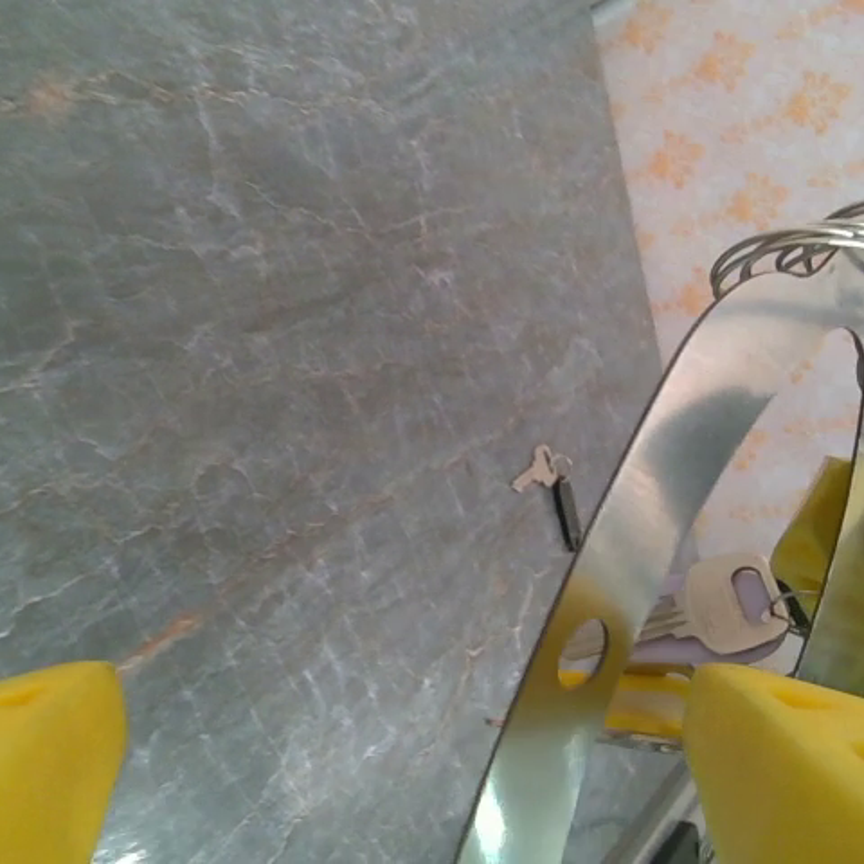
the small silver key at (540, 472) lateral offset from jaws - Right by 0.081 metres
distance camera to the small silver key at (540, 472) - 0.423 metres
